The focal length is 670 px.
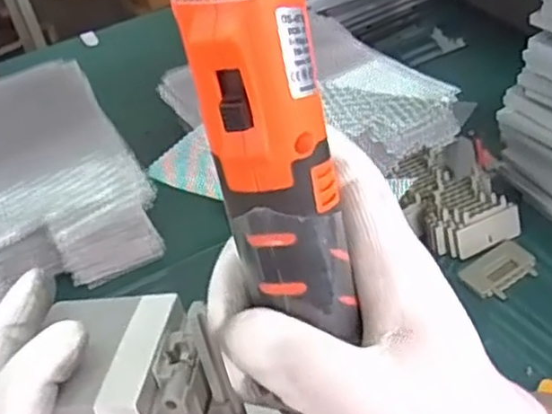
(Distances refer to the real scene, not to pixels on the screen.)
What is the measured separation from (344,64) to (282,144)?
0.811m

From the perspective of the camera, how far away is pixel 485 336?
3.163 ft

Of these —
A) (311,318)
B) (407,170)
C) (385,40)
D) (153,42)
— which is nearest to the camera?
(311,318)

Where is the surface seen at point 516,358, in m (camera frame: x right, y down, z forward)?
(0.336, 0.212, 0.926)

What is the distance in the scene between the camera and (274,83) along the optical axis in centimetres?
17.7

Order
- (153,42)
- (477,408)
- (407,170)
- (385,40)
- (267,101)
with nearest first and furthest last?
(267,101) < (477,408) < (407,170) < (153,42) < (385,40)

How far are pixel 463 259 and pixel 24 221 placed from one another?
0.481 meters

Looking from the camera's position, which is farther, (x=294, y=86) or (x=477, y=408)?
(x=477, y=408)

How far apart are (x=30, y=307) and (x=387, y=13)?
3.648ft

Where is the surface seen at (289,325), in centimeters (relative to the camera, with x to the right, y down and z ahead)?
(0.4, 3.7, 20.8)

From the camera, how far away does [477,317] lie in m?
0.955

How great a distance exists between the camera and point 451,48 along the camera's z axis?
50.91 inches

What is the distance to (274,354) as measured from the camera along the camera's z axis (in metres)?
0.204

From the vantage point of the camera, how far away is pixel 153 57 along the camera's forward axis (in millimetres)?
1175

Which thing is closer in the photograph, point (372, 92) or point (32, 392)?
point (32, 392)

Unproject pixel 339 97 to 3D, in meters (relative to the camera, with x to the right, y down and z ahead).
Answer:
(0.086, -0.147, 0.906)

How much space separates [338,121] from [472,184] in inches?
7.34

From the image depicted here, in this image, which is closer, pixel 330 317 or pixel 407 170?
pixel 330 317

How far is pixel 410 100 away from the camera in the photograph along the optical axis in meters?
0.869

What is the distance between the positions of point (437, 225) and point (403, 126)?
0.459 feet

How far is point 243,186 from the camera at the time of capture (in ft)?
0.632

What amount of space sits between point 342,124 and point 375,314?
2.141 ft

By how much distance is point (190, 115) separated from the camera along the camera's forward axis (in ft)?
3.089
